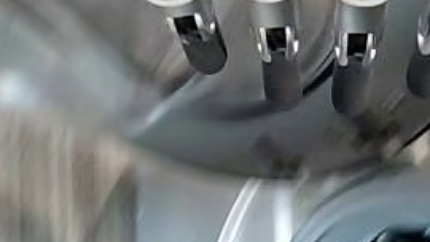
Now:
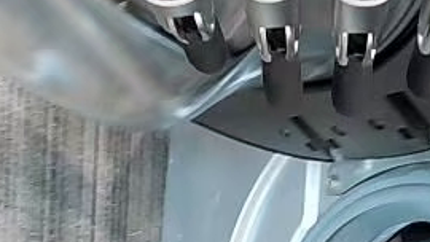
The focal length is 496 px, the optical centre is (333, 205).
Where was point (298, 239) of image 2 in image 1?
out of view
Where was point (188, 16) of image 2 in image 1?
on the gripper
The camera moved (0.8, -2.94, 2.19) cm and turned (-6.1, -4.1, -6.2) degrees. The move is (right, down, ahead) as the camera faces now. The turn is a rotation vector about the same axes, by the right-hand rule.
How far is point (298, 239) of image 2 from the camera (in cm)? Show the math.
Match in image 1: out of view, so can't triangulate
Estimated depth ≈ 41.6 cm
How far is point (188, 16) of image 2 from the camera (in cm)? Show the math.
Match in image 1: it moves with the camera, so can't triangulate
Estimated depth ≈ 14.1 cm
